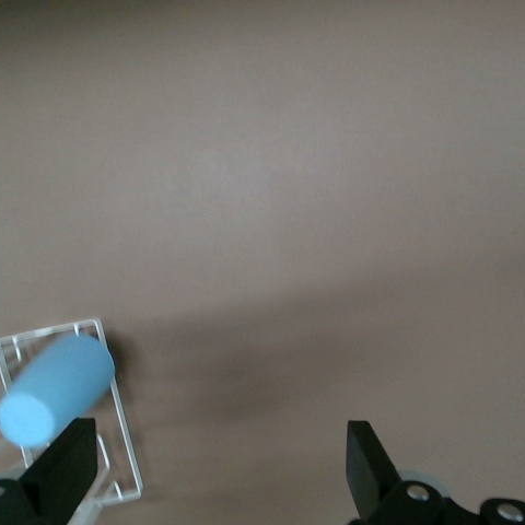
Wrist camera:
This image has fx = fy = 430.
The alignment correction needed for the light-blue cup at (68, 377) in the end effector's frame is 16 centimetres to the left and 6 centimetres down.
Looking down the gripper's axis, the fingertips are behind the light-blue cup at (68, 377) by 23 centimetres.
